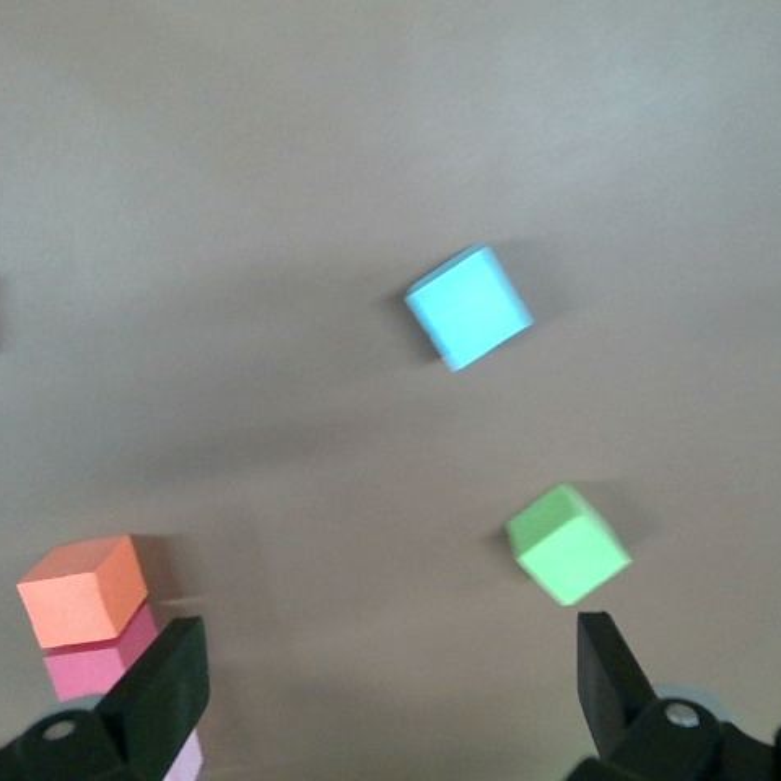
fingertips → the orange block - 41 cm.
